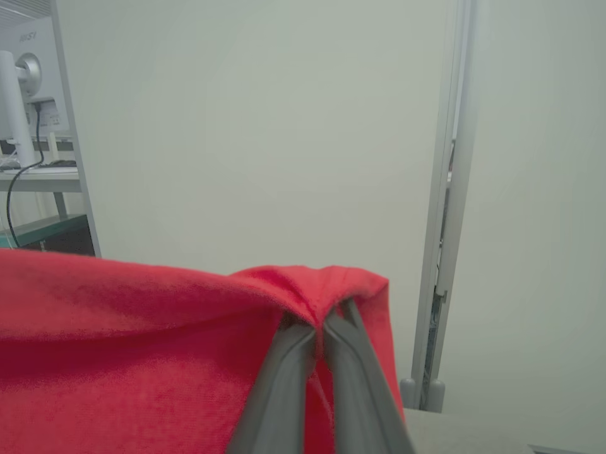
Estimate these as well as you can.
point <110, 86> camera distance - 84.3cm
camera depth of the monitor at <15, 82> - 105.5cm
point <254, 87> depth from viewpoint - 74.2cm
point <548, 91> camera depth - 57.6cm
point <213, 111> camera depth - 78.1cm
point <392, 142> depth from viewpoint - 68.2cm
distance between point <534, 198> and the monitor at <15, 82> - 153.3cm
